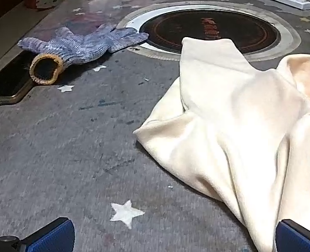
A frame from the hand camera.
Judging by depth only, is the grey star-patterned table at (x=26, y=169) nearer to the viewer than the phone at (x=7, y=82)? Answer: yes
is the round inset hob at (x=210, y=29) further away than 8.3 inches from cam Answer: yes
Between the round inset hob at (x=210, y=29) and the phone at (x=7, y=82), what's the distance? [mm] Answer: Straight line: 334 millimetres.
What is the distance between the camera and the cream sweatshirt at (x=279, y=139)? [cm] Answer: I'd estimate 22.3 centimetres.
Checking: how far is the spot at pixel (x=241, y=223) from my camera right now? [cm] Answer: It's about 20.1 centimetres away.
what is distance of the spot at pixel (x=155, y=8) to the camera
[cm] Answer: Roughly 62.4 centimetres from the viewpoint.
